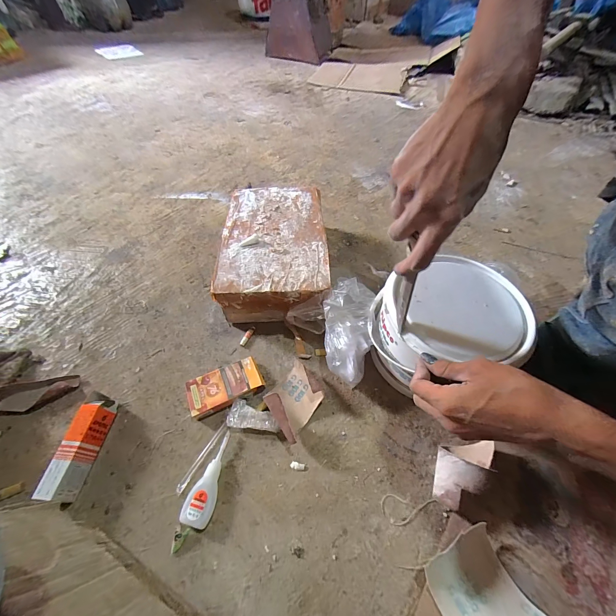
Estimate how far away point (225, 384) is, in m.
0.399
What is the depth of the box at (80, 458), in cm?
35.1
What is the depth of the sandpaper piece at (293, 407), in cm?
38.8
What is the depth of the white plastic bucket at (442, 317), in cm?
38.9
